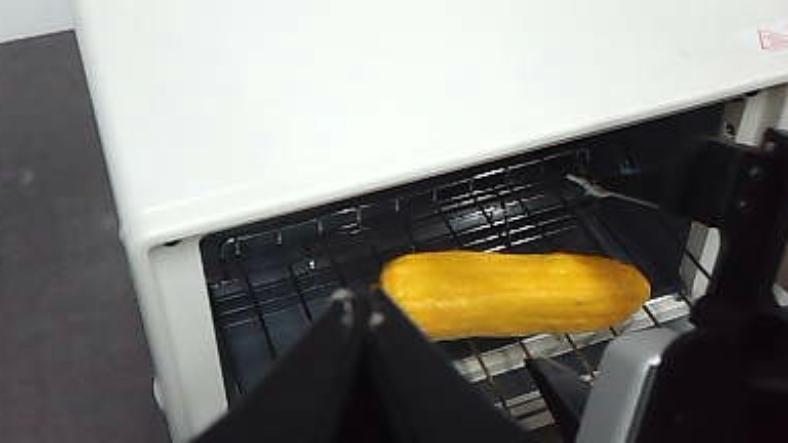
I need to move sideways to line up with the corn located at x=511, y=292, and the move is 2.7 inches right.
The forward offset of the corn located at x=511, y=292 from the gripper's fingertips along the gripper's pointing direction is 10.6 inches.
Distance from the fingertips to the oven located at x=470, y=48: 12.7 inches.
